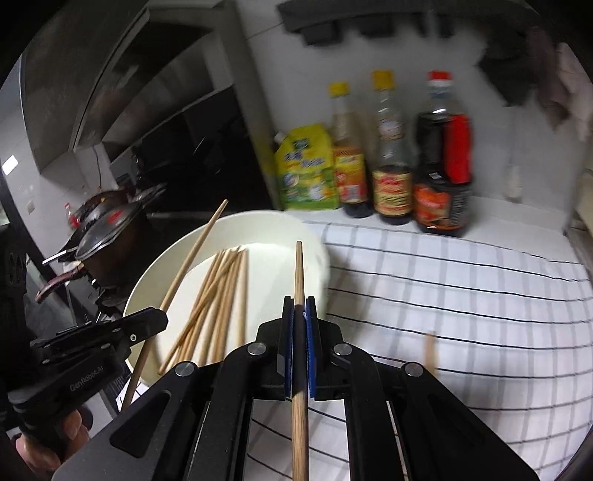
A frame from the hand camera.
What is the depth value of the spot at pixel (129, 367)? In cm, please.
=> Its depth is about 17.3 cm.
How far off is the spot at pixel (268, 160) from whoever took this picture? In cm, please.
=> 44.1 cm, roughly.
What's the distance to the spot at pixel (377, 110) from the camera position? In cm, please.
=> About 27.2 cm from the camera.
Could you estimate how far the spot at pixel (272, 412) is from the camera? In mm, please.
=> Looks like 194 mm.
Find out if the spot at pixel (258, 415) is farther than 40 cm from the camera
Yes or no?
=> no
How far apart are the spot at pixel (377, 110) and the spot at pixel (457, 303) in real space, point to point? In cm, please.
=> Looks like 28.8 cm.
